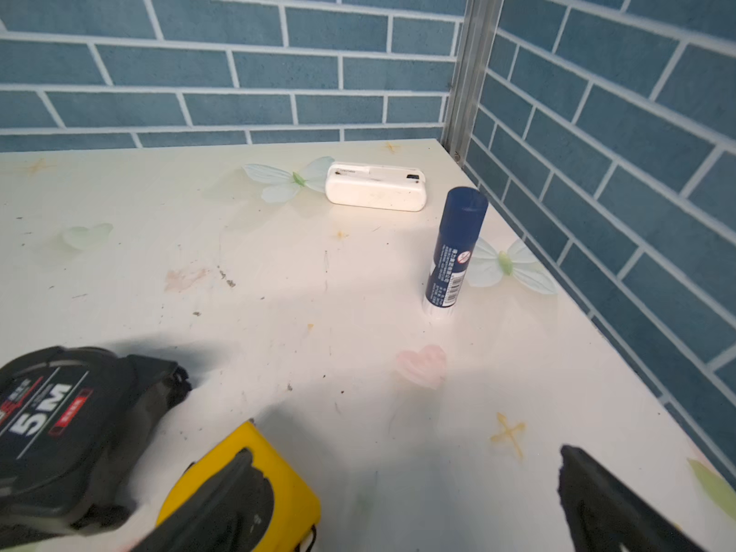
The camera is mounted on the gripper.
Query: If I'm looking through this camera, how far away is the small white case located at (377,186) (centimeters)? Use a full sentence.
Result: Judging by eye, the small white case located at (377,186) is 32.4 cm from the camera.
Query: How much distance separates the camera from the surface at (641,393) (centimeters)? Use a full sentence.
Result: The surface at (641,393) has a depth from the camera of 20.2 cm.
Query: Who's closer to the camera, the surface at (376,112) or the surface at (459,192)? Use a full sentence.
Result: Looking at the surface at (376,112) and the surface at (459,192), what sits nearer the lens is the surface at (459,192).
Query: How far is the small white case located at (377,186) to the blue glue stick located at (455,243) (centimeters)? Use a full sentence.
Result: From the small white case located at (377,186) to the blue glue stick located at (455,243) it is 15.3 cm.
